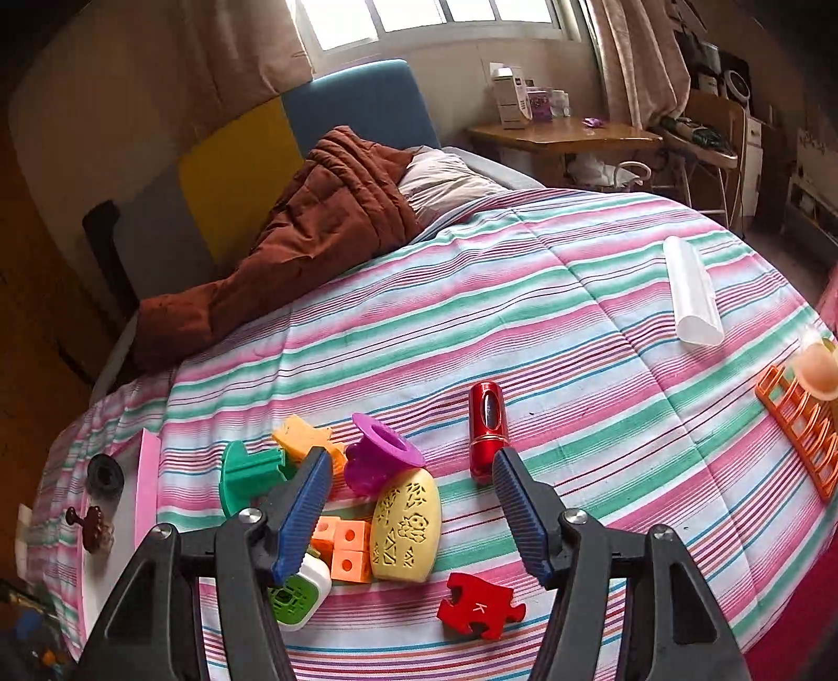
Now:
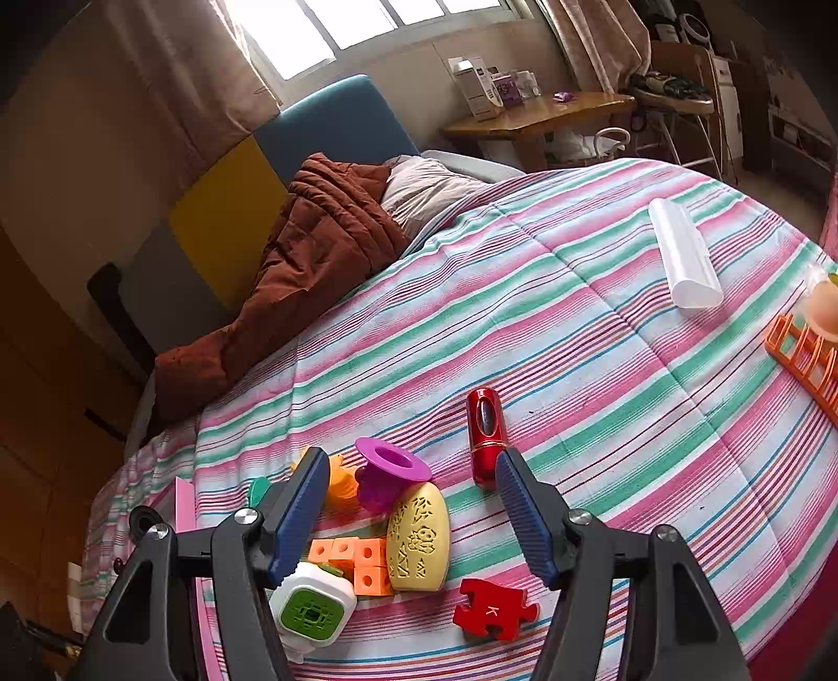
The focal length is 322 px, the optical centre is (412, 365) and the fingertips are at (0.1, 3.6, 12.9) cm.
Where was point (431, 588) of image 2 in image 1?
[416, 579]
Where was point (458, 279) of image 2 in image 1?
[469, 274]
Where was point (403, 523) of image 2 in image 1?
[394, 508]
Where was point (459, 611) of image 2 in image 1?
[444, 605]
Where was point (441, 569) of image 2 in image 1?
[429, 560]
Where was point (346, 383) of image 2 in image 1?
[340, 357]
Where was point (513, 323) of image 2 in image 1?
[521, 326]
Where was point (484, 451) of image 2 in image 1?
[485, 444]
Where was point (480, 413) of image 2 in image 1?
[484, 406]
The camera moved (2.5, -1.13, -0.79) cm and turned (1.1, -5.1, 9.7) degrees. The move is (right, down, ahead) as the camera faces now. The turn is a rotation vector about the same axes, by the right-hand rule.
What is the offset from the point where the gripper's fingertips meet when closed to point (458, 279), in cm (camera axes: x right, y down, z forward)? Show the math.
Same point in image 1: (469, 274)
Lens distortion: small
Corrected for the turn = (469, 274) rotated by (-1.1, 5.1, -9.7) degrees = (483, 268)
Disparity in x = 483 − 458 = 25 px
Pixels from centre = 483 − 412 = 71 px
Depth = (focal length × move right − pixels from centre × move ahead) / disparity = (322 × 2.5 − 71 × (-0.79)) / 25 = (805 − (-56.09)) / 25 = 861.09 / 25 = 34.4 cm
Right of the camera ≈ 5.1 cm
Down from the camera ≈ -9.5 cm
From the fingertips = (right, down, depth) − fingertips = (5.1, -9.5, 34.4) − (0.1, 3.6, 12.9) = (5.0, -13.1, 21.5) cm
Would the fingertips close on that exact spot? no
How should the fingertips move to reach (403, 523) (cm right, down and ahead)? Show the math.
Same point in image 1: (394, 508)
Lens distortion: small
Corrected for the turn = (394, 508) rotated by (-1.1, 5.1, -9.7) degrees = (448, 514)
Disparity in x = 448 − 403 = 45 px
Pixels from centre = 448 − 412 = 36 px
Depth = (focal length × move right − pixels from centre × move ahead) / disparity = (322 × 2.5 − 36 × (-0.79)) / 45 = (805 − (-28.44)) / 45 = 833.44 / 45 = 18.5 cm
Right of the camera ≈ -0.5 cm
Down from the camera ≈ 9.9 cm
From the fingertips = (right, down, depth) − fingertips = (-0.5, 9.9, 18.5) − (0.1, 3.6, 12.9) = (-0.6, 6.3, 5.6) cm
Would the fingertips close on that exact spot? no
